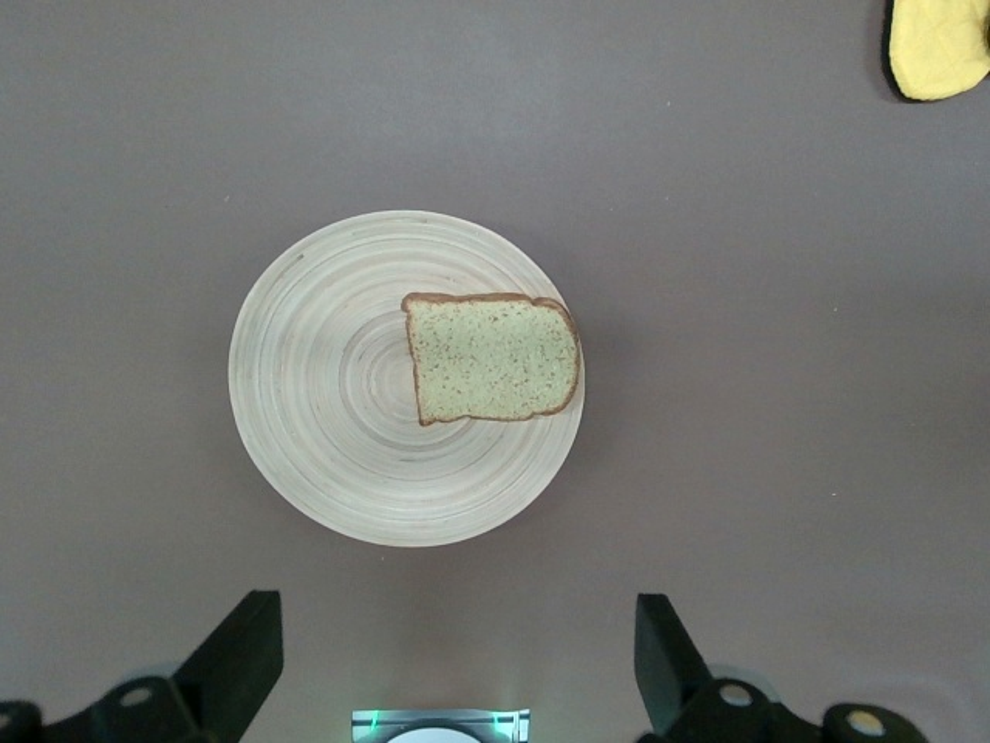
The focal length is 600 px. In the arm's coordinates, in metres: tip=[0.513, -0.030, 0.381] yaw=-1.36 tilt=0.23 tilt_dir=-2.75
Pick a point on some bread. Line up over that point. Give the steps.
Bread: pixel (497, 356)
Going straight down, the gripper lands at: (467, 323)
Gap right in the image ≈ 0.024 m
Gap up in the image ≈ -0.029 m
Image right, in the arm's axes = (cos(yaw), sin(yaw)) = (cos(-1.36), sin(-1.36)) = (0.209, -0.978)
Image up, in the arm's axes = (-sin(yaw), cos(yaw)) = (0.978, 0.209)
Move = gap right · image right + gap up · image up = 0.024 · (0.209, -0.978) + (-0.029) · (0.978, 0.209) = (-0.023, -0.030) m
Target = tip + move = (0.513, -0.030) + (-0.023, -0.030) = (0.490, -0.060) m
Length of the move = √((-0.023)² + (-0.030)²) = 0.038 m
Lined up before the move (within 0.02 m)? 0.038 ≥ 0.02, so no
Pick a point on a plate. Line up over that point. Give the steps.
Plate: pixel (320, 362)
Going straight down, the gripper lands at: (467, 323)
Gap right in the image ≈ -0.130 m
Gap up in the image ≈ -0.037 m
Image right, in the arm's axes = (cos(yaw), sin(yaw)) = (cos(-1.36), sin(-1.36)) = (0.209, -0.978)
Image up, in the arm's axes = (-sin(yaw), cos(yaw)) = (0.978, 0.209)
Move = gap right · image right + gap up · image up = -0.130 · (0.209, -0.978) + (-0.037) · (0.978, 0.209) = (-0.063, 0.119) m
Target = tip + move = (0.513, -0.030) + (-0.063, 0.119) = (0.450, 0.089) m
Length of the move = √((-0.063)² + 0.119²) = 0.135 m
Lined up before the move (within 0.02 m)? 0.135 ≥ 0.02, so no
